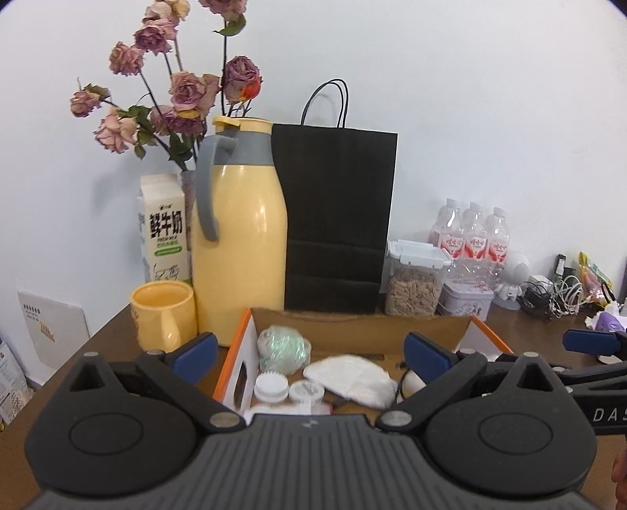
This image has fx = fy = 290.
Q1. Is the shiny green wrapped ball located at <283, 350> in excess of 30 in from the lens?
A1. nope

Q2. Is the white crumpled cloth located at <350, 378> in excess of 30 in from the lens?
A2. nope

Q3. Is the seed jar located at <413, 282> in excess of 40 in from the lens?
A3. nope

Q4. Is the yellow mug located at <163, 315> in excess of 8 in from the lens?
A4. yep

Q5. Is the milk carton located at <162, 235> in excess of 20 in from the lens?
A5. nope

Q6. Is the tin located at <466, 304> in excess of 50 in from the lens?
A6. nope

